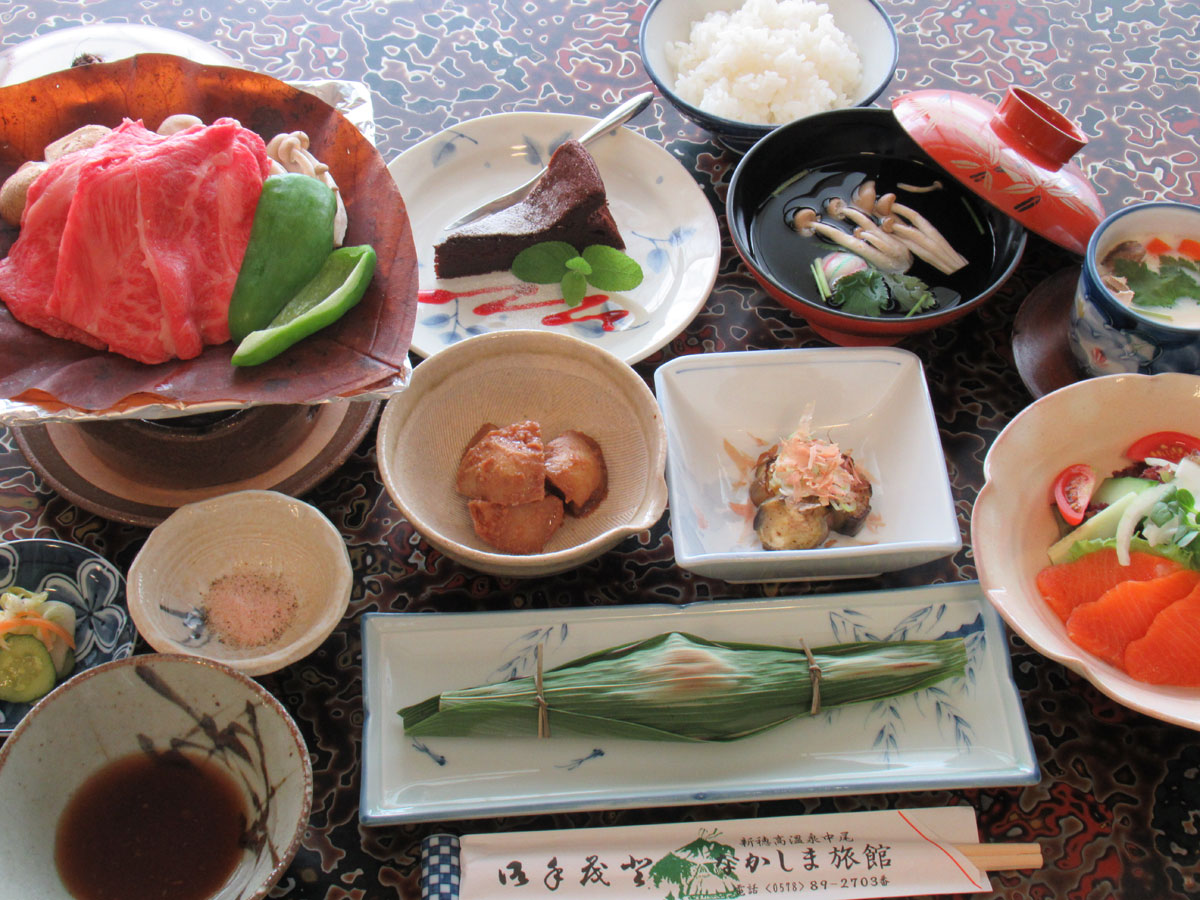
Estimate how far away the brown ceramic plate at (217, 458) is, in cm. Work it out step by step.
Endpoints: (18, 449), (374, 421)
True span ≈ 14.1 cm
Span in the image = √((374 - 18)² + (449 - 421)²) = 357 px
Focal length ≈ 1250 px
Distance = focal length × true span / span in the image = 1250 × 14.1 / 357 = 49.4 cm
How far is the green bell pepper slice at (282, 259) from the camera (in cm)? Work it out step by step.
Endpoints: (286, 173), (238, 342)
True span ≈ 6.5 cm
Span in the image = √((286 - 238)² + (342 - 173)²) = 176 px
Distance = focal length × true span / span in the image = 1250 × 6.5 / 176 = 46.2 cm
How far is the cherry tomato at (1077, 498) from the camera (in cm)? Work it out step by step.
Endpoints: (1088, 465), (1066, 522)
True span ≈ 2.4 cm
Span in the image = √((1088 - 1066)² + (522 - 465)²) = 61 px
Distance = focal length × true span / span in the image = 1250 × 2.4 / 61 = 49.2 cm
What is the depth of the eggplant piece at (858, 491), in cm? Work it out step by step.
Endpoints: (851, 457), (834, 531)
True span ≈ 3.0 cm
Span in the image = √((851 - 834)² + (531 - 457)²) = 76 px
Distance = focal length × true span / span in the image = 1250 × 3.0 / 76 = 49.3 cm
